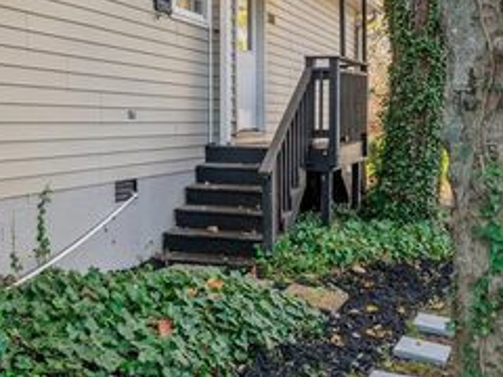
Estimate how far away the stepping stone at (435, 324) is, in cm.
520.3
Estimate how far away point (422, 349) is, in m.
4.594
